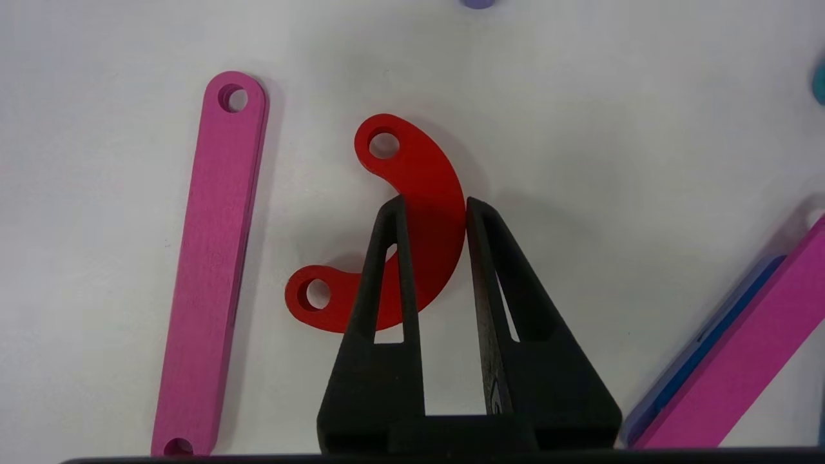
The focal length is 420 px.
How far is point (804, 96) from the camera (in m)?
0.142
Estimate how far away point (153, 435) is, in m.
0.129
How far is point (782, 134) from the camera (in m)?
0.142
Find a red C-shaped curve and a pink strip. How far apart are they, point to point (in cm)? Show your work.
Red C-shaped curve: at (416, 171), depth ~ 12.1 cm
Pink strip: at (230, 134), depth ~ 12.8 cm
Offset in the image plane ~ 5.9 cm
Depth offset = 12.8 - 12.1 = 0.7 cm
Straight-line distance = sqrt(offset in the image plane**2 + depth offset**2) = sqrt(5.9**2 + 0.7**2) = 5.9 cm
